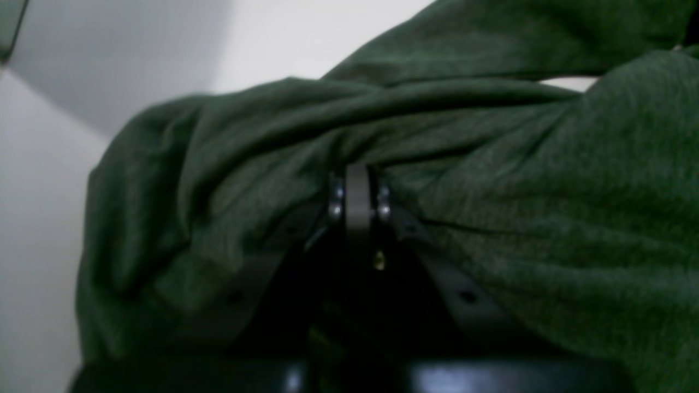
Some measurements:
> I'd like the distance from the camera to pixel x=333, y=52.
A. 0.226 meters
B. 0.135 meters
B
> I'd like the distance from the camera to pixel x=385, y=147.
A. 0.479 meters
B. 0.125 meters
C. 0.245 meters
B
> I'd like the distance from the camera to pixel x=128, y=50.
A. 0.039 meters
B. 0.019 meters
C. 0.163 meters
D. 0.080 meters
C
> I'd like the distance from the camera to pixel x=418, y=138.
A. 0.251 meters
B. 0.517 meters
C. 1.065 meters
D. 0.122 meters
D
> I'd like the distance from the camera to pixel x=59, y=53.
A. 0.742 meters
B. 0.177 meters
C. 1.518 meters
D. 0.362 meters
B
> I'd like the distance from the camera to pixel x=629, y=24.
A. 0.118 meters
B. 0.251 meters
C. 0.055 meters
A
